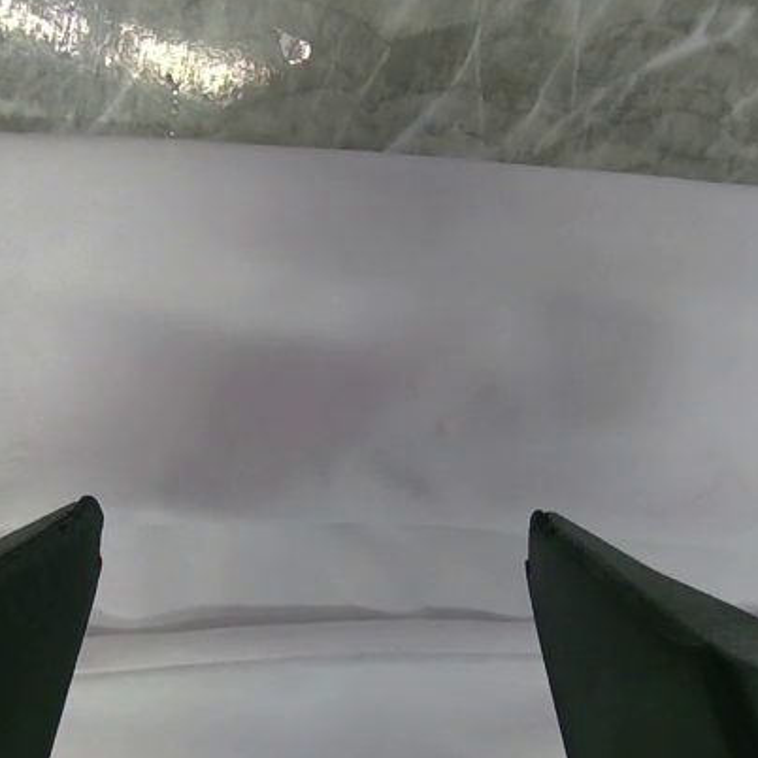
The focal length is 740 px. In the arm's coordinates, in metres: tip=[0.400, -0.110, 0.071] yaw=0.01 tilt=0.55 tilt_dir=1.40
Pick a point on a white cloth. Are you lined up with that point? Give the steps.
White cloth: pixel (317, 370)
Going straight down, the gripper lands at: (299, 429)
Gap right in the picture ≈ 0.005 m
Gap up in the picture ≈ 0.017 m
Picture right, in the arm's axes = (cos(yaw), sin(yaw)) = (cos(0.01), sin(0.01)) = (1.000, 0.010)
Picture up, in the arm's axes = (-sin(yaw), cos(yaw)) = (-0.010, 1.000)
Move = gap right × picture right + gap up × picture up = 0.005 × (1.000, 0.010) + 0.017 × (-0.010, 1.000) = (0.005, 0.017) m
Goal = tip + move = (0.400, -0.110) + (0.005, 0.017) = (0.405, -0.093) m
Length of the move = √(0.005² + 0.017²) = 0.018 m
Lined up (within 0.02 m)? 0.018 < 0.02, so yes
